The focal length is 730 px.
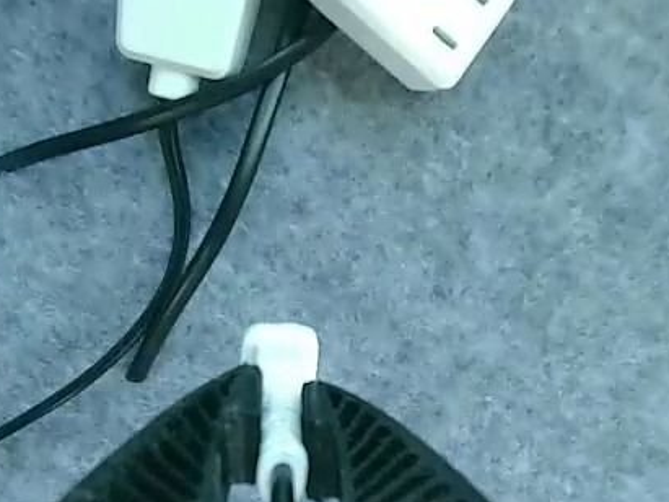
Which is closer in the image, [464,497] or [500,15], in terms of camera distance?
[464,497]

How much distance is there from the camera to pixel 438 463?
4.13 inches

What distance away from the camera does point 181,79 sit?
175 mm

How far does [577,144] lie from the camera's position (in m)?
0.188

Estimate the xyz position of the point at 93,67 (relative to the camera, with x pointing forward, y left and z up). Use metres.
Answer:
(0.188, 0.061, 0.046)

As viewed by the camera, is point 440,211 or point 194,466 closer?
point 194,466

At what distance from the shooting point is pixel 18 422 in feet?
0.653

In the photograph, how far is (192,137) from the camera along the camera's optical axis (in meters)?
0.190

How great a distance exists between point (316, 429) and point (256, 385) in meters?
0.014

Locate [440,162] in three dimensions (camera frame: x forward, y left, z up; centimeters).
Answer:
(19.0, -2.7, 2.3)

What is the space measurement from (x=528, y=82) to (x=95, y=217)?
117mm

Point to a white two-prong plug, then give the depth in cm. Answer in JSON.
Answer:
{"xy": [280, 352], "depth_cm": 14.6}

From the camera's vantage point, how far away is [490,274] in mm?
194

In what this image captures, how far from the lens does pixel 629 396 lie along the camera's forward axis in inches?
7.80

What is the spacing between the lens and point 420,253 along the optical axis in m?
0.193

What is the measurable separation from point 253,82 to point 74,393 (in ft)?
0.314

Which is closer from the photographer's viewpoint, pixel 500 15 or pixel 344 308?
pixel 500 15

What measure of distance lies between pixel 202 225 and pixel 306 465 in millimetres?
90
